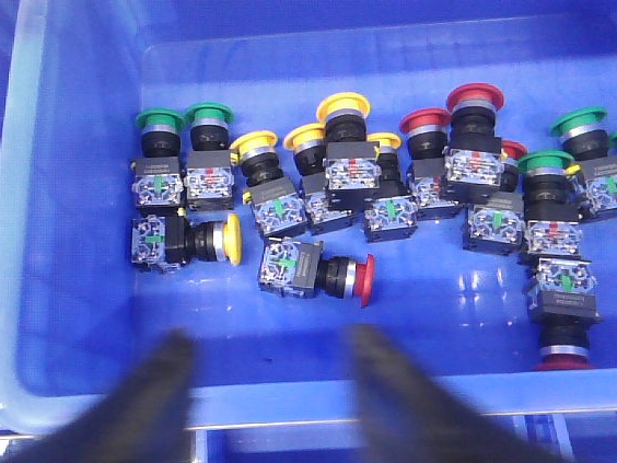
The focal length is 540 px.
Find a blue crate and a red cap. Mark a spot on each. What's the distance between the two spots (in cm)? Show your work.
Blue crate: at (73, 316), depth ~ 28.4 cm
Red cap: at (431, 115), depth ~ 39.5 cm
Difference across the image ~ 25.7 cm
Depth difference = 39.5 - 28.4 = 11.1 cm
Straight-line distance = sqrt(difference across the image**2 + depth difference**2) = sqrt(25.7**2 + 11.1**2) = 28.0 cm
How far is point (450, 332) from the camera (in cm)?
37.4
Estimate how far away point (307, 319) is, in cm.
37.9
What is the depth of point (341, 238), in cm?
39.8
